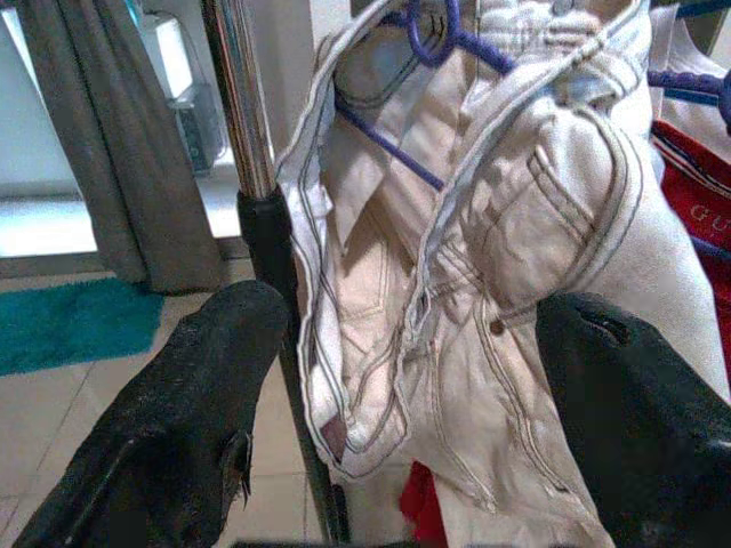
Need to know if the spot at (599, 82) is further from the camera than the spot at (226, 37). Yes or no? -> No
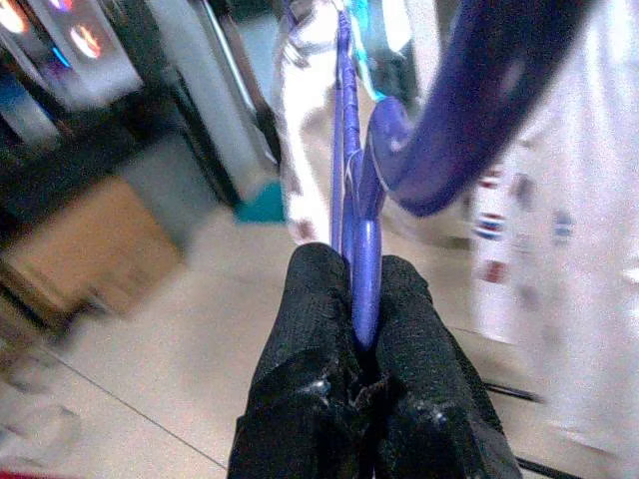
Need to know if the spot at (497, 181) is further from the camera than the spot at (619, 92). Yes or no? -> Yes
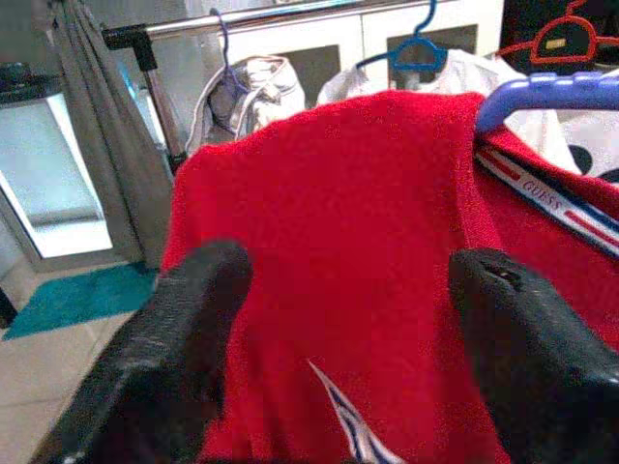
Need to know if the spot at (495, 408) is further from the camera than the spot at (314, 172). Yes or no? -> No
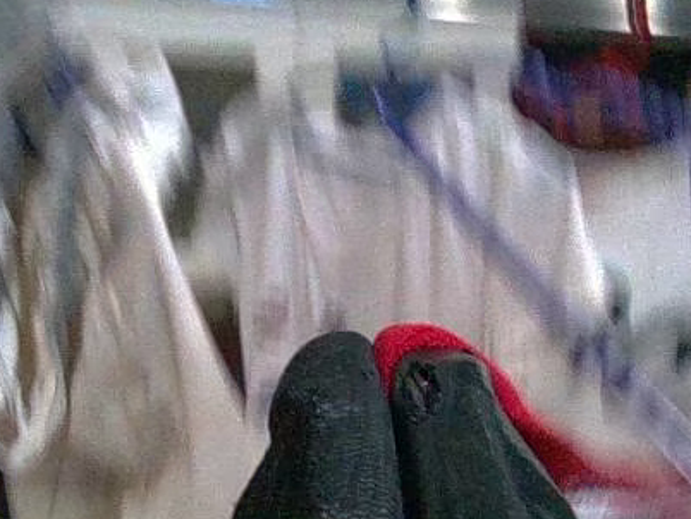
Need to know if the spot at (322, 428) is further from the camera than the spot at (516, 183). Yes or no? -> No
